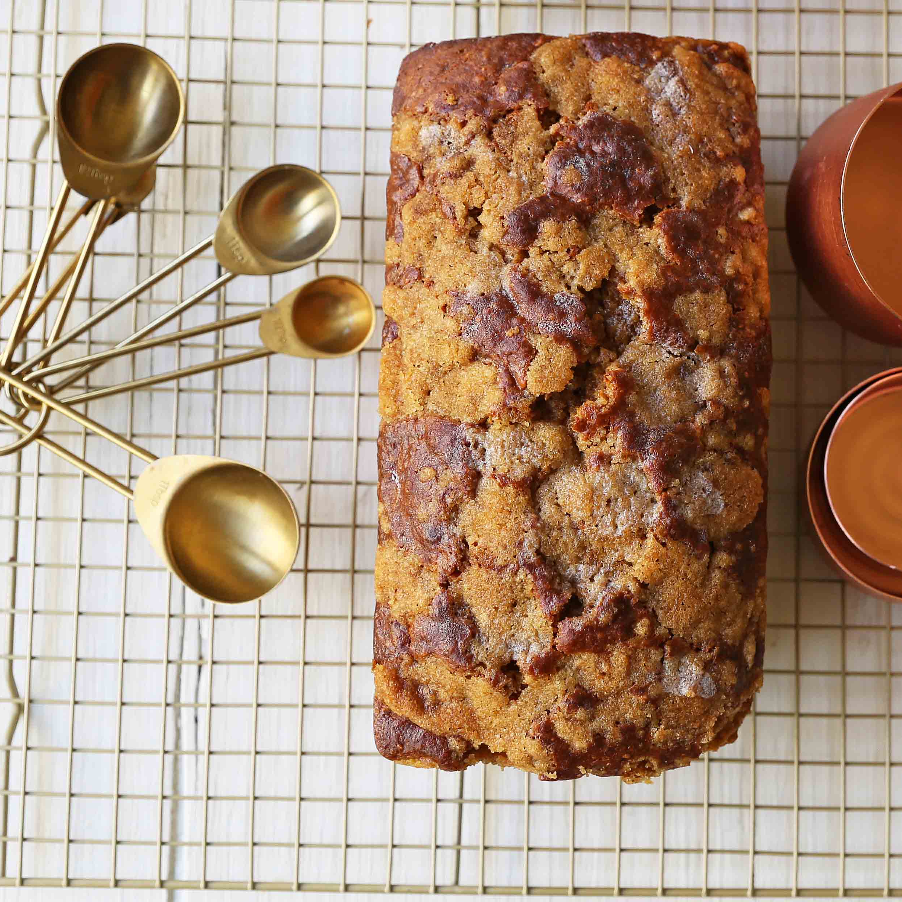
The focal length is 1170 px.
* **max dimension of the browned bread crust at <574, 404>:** 7.7 inches
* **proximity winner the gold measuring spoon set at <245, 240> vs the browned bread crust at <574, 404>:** The browned bread crust
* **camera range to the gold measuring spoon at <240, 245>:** 14.0 inches
